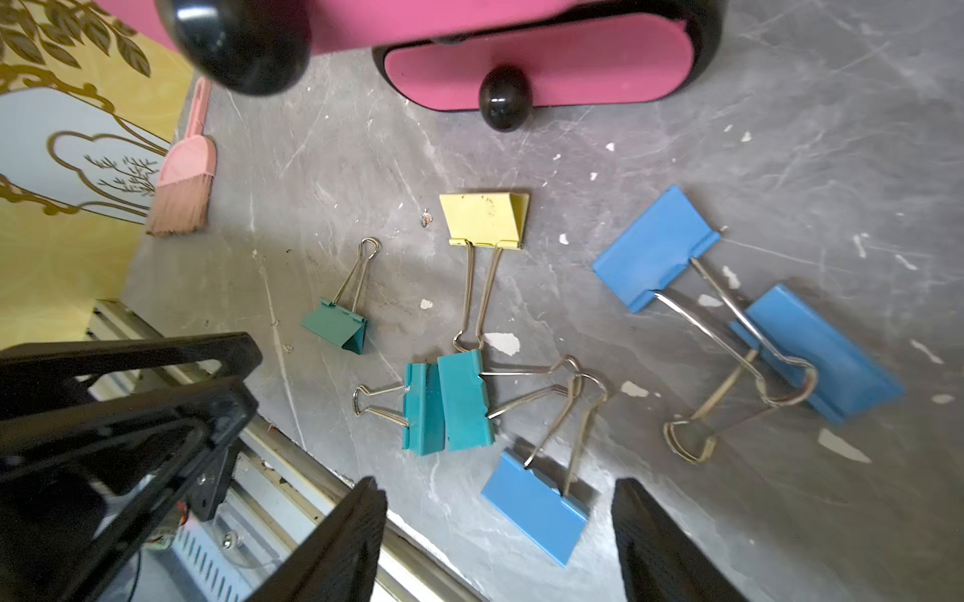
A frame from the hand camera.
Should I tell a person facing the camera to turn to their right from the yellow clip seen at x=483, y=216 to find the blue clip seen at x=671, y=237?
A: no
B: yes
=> A
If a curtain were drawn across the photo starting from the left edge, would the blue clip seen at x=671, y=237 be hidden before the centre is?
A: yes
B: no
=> B
